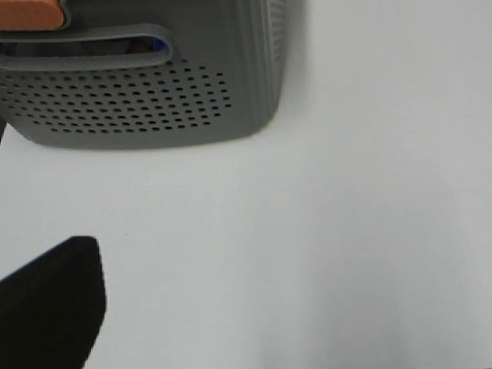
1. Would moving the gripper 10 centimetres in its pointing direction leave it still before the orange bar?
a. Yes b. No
a
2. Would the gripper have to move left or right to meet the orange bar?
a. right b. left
b
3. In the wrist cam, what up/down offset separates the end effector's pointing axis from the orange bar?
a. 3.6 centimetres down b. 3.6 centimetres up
b
